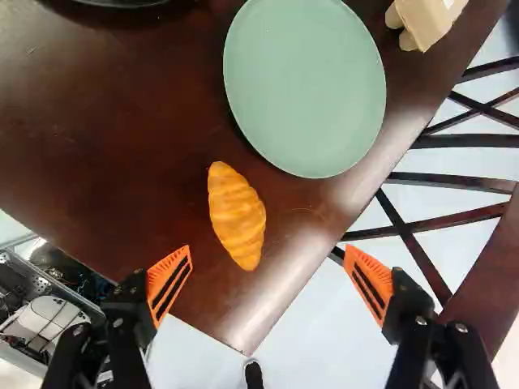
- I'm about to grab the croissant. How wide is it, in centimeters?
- 6.5 cm
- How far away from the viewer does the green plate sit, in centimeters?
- 27.2 cm
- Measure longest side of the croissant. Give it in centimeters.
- 12.2 cm
